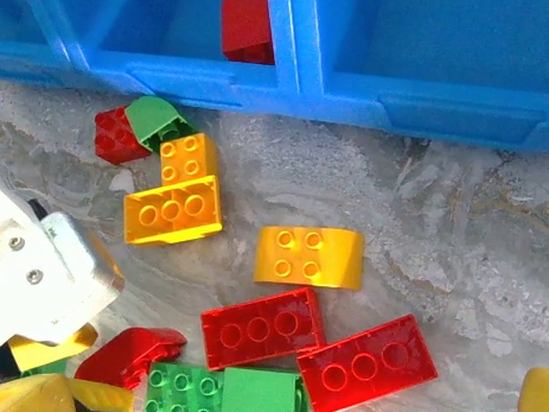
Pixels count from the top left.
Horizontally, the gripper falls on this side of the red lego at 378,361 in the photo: left
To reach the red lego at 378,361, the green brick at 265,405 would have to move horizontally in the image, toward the right.
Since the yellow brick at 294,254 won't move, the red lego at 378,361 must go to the left in the image to meet it.
